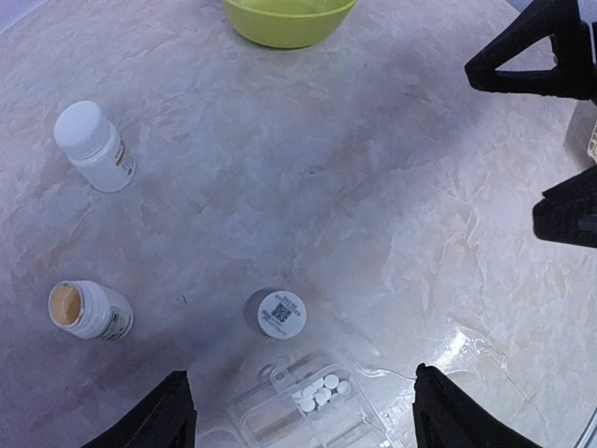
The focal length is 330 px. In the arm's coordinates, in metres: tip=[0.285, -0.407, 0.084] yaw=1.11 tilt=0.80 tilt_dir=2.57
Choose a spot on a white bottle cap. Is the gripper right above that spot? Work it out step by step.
White bottle cap: at (283, 312)
Going straight down, the gripper lands at: (286, 366)
Gap right in the picture ≈ -0.002 m
Gap up in the picture ≈ 0.029 m
Picture right, in the arm's axes = (cos(yaw), sin(yaw)) = (cos(1.11), sin(1.11)) = (0.445, 0.896)
Picture up, in the arm's axes = (-sin(yaw), cos(yaw)) = (-0.896, 0.445)
Move = gap right × picture right + gap up × picture up = -0.002 × (0.445, 0.896) + 0.029 × (-0.896, 0.445) = (-0.027, 0.011) m
Goal = tip + move = (0.285, -0.407) + (-0.027, 0.011) = (0.258, -0.396) m
Length of the move = √((-0.027)² + 0.011²) = 0.029 m
Lined up (within 0.02 m)? 0.029 ≥ 0.02, so no
